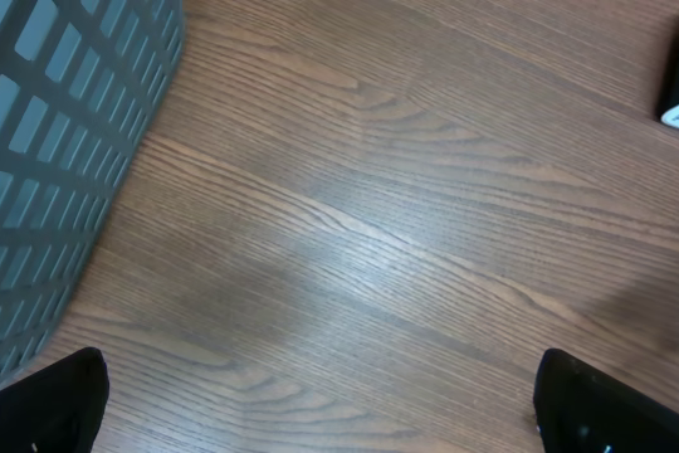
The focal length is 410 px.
Operator: What's the fingertip-to-target distance if the target is the grey basket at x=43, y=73? In mm, please.
Robot: 176
